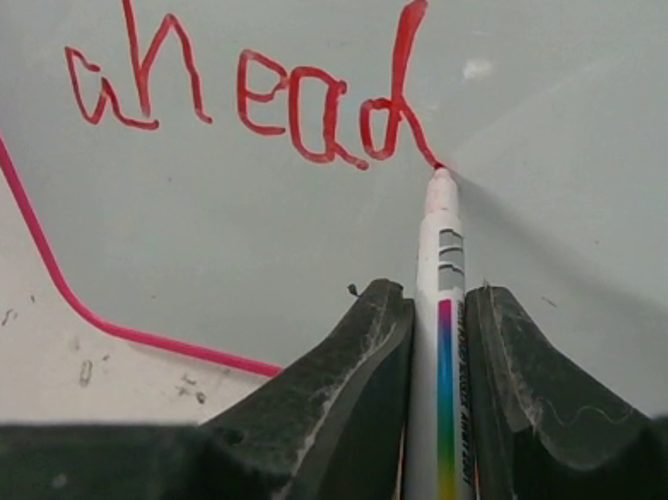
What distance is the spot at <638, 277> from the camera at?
17.7 cm

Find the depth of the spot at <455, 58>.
17.3 cm

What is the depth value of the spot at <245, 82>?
21.3 cm

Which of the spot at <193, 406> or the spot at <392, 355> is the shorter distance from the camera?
the spot at <392, 355>

